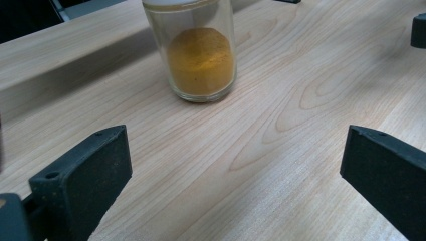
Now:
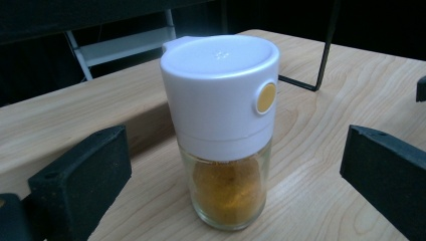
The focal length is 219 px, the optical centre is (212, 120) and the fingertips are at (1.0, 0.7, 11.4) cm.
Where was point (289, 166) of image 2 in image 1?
[264, 59]
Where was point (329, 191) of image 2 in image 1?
[298, 71]
